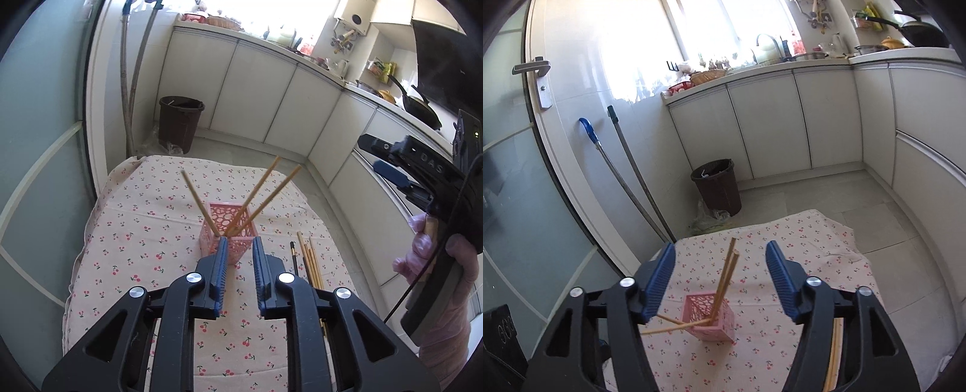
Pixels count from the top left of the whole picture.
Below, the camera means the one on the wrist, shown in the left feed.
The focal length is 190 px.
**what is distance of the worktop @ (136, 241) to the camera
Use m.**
I'd estimate 0.309 m.

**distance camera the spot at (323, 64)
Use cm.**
Depth: 105.6 cm.

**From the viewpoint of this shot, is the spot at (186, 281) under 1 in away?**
nope

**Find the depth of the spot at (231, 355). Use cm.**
Depth: 21.3 cm.

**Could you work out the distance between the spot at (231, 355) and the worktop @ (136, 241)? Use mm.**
About 267 mm.

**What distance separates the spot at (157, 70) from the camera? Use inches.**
The depth is 31.8 in.

